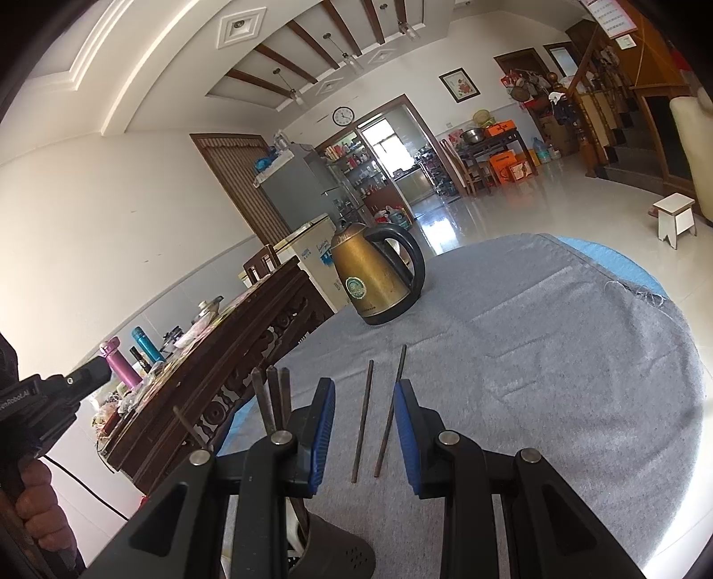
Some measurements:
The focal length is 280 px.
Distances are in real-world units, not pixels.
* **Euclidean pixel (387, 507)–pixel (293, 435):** 231 mm
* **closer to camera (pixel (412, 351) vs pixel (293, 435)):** pixel (293, 435)
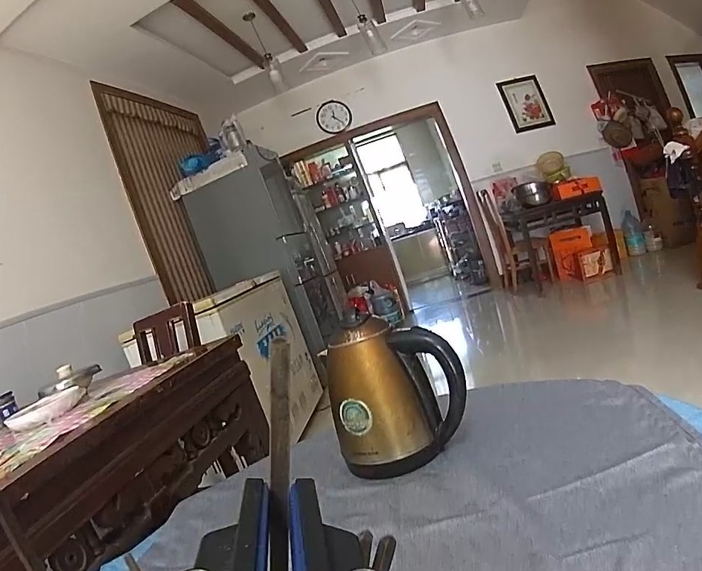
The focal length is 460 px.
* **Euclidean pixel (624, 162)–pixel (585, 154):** 469 mm
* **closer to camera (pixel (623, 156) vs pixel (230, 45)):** pixel (230, 45)
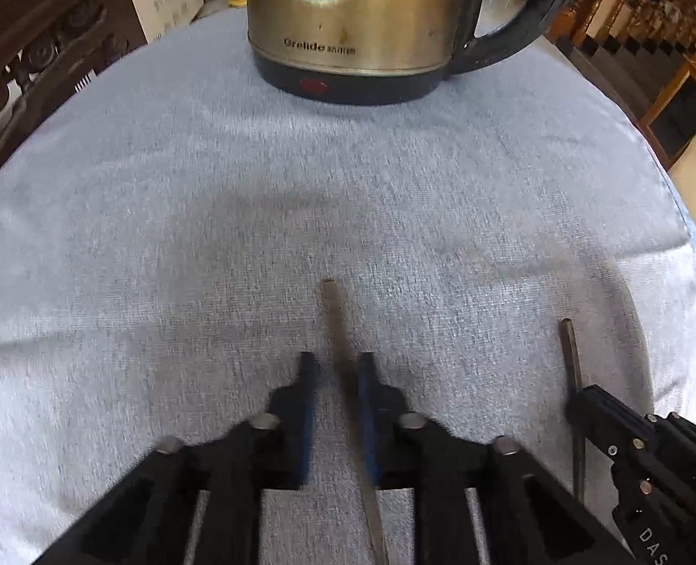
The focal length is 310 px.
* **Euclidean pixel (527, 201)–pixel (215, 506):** 201 mm
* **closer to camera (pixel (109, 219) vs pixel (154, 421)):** pixel (154, 421)
